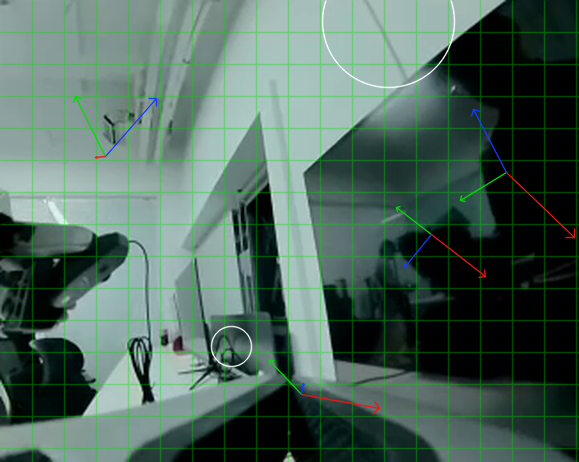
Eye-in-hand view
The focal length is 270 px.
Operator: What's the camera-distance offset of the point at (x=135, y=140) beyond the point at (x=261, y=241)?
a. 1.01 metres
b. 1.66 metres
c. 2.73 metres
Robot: a. 1.01 metres
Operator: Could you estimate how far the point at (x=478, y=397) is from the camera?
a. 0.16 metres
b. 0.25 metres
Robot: a. 0.16 metres
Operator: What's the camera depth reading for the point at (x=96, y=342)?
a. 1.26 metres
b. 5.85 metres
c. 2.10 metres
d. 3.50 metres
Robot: c. 2.10 metres
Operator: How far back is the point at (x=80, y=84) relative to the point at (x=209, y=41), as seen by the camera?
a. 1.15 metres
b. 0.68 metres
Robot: b. 0.68 metres
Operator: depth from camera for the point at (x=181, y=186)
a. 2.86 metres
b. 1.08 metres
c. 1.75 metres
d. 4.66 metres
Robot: a. 2.86 metres
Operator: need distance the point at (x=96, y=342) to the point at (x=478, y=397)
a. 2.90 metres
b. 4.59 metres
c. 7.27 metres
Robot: a. 2.90 metres
